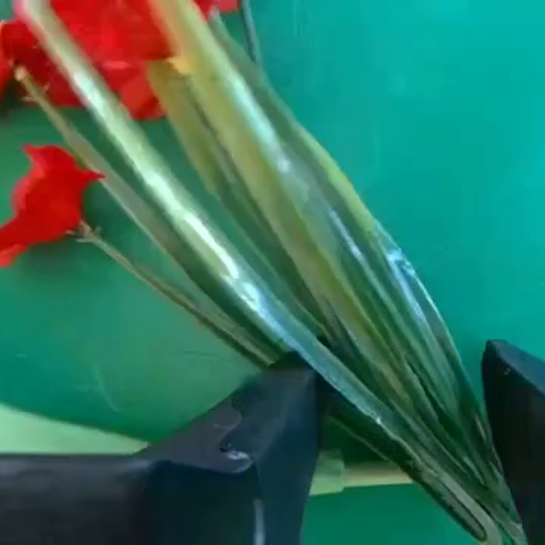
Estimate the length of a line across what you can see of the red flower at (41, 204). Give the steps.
Real span ≈ 2.6 cm
Edge pixels: (12, 263), (67, 155)
Span in the image = √((67 - 12)² + (263 - 155)²) = 121 px
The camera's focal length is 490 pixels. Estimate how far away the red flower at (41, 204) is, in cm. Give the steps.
Depth = focal length × real span / span in the image = 490 × 2.6 / 121 = 10.5 cm
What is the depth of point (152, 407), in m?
0.102
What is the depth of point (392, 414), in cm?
9.7
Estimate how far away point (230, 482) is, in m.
0.051
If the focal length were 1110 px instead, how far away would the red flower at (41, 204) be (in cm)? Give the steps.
Depth = focal length × real span / span in the image = 1110 × 2.6 / 121 = 23.9 cm
